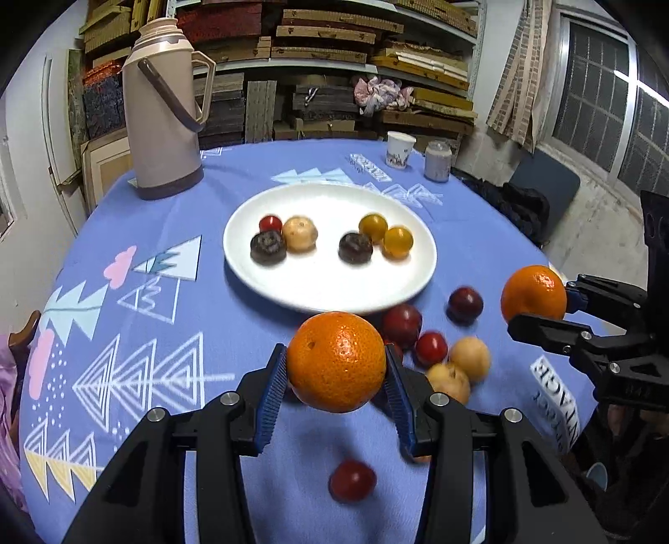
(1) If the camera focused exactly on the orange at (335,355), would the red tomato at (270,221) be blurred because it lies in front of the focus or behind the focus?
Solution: Behind the focus
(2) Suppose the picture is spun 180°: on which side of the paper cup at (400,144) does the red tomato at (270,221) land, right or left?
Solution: Right
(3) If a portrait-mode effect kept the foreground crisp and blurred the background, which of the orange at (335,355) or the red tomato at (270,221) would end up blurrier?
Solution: The red tomato
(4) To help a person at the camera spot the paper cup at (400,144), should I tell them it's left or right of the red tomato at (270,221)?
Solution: Right
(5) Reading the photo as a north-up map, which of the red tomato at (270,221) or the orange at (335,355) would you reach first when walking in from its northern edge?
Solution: The red tomato
